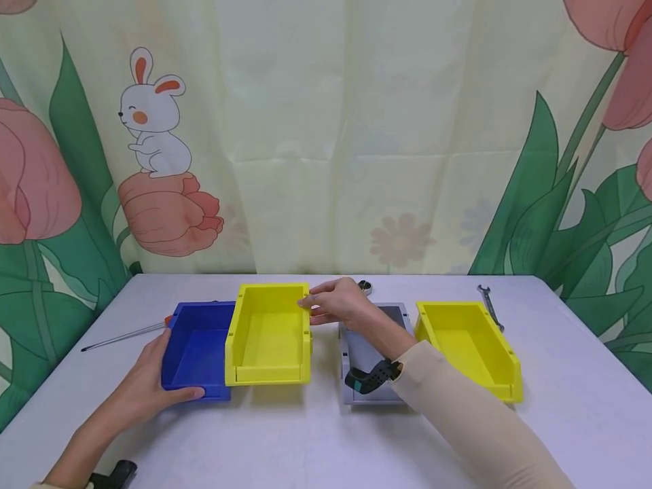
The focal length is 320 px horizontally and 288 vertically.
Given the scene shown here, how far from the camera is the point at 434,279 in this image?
0.79 m

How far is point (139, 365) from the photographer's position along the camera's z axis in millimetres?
451

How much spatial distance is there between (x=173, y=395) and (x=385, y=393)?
0.30 metres

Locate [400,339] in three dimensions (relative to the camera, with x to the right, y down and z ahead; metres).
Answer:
(0.096, 0.136, 0.412)

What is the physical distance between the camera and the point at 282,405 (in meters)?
0.50

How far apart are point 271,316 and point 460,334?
1.193ft

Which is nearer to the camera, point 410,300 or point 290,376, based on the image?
point 290,376

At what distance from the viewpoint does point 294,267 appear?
0.78m

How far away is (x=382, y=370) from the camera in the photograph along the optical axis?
406mm

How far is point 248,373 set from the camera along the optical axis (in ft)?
1.49

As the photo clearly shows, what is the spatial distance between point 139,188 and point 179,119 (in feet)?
0.60

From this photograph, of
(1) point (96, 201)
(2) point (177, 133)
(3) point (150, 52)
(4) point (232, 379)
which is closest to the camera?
(4) point (232, 379)

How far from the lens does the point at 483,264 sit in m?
0.78

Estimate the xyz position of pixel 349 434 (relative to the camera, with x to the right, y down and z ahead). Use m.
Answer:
(0.033, 0.304, 0.460)

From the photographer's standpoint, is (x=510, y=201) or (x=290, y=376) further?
(x=510, y=201)

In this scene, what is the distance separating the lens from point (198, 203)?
2.298ft

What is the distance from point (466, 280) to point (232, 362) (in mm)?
582

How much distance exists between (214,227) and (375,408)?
1.755 feet

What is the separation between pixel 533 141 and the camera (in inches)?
24.18

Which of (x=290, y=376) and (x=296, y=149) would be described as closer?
(x=290, y=376)

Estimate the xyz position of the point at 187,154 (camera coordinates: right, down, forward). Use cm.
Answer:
(-28.0, -20.0, 63.2)

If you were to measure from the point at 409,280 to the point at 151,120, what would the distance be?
67.0cm

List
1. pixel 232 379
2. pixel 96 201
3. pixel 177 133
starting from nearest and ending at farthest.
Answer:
pixel 232 379 < pixel 177 133 < pixel 96 201
